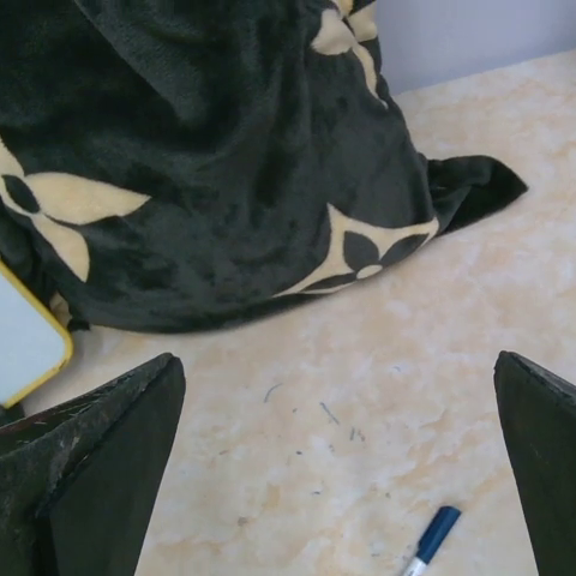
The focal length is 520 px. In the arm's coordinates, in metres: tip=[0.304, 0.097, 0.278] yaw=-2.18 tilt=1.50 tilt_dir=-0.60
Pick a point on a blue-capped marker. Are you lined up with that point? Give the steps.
Blue-capped marker: pixel (435, 534)
Where the gripper would land if lowered vertically: (414, 542)
Offset right in the picture ~ 0.015 m
Offset up in the picture ~ 0.003 m
Picture right, in the arm's axes = (cos(yaw), sin(yaw)) = (cos(-2.18), sin(-2.18)) = (-0.572, -0.820)
Picture up, in the arm's axes = (-sin(yaw), cos(yaw)) = (0.820, -0.572)
Move = offset right * picture right + offset up * picture up = 0.015 * (-0.572, -0.820) + 0.003 * (0.820, -0.572) = (-0.006, -0.014) m
Target = tip + move = (0.304, 0.097) + (-0.006, -0.014) = (0.298, 0.083) m
Length of the move = sqrt((-0.006)**2 + (-0.014)**2) = 0.015 m
Lined up (within 0.02 m)? 0.015 < 0.02, so yes
